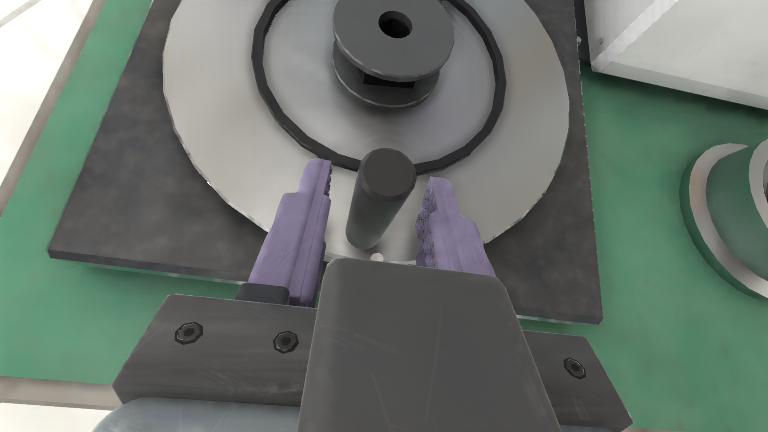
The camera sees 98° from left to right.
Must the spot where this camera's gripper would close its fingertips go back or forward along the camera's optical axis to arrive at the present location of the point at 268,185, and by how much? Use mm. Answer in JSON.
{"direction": "forward", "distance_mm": 29}

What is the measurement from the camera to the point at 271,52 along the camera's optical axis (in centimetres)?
21.3

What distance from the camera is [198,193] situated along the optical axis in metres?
0.20

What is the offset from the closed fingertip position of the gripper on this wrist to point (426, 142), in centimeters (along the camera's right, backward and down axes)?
(3.0, -5.4, -3.6)

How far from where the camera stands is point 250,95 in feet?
0.66

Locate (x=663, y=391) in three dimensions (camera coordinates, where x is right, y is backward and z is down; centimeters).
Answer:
(20.8, -25.2, 13.1)

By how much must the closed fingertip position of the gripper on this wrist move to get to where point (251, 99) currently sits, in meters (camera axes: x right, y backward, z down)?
(-0.075, -0.043, -0.059)

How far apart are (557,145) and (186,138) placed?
0.23 meters

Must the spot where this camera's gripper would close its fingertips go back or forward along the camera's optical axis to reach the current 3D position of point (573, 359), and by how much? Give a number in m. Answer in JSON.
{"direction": "back", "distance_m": 0.083}

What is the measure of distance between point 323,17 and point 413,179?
0.570 feet

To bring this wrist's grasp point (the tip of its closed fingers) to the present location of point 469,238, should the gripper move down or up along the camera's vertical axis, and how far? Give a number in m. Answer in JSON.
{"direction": "down", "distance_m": 0.018}

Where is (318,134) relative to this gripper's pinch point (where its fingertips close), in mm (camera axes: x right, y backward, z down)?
(-35, -43, -38)

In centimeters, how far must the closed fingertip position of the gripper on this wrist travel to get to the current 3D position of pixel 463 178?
7.4

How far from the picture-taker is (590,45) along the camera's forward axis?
322mm

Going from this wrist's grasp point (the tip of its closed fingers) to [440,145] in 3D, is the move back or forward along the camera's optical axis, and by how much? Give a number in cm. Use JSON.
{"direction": "forward", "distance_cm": 5.5}

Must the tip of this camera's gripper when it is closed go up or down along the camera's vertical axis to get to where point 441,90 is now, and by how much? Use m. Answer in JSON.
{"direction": "up", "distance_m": 0.073}

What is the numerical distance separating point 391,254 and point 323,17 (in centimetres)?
16.6

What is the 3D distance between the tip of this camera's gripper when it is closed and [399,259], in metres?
0.05

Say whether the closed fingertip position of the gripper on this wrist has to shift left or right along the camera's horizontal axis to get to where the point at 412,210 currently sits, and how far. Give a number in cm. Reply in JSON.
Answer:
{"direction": "right", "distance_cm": 2.0}

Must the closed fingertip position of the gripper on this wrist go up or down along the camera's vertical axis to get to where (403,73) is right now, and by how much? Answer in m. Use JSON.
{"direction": "up", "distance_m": 0.068}
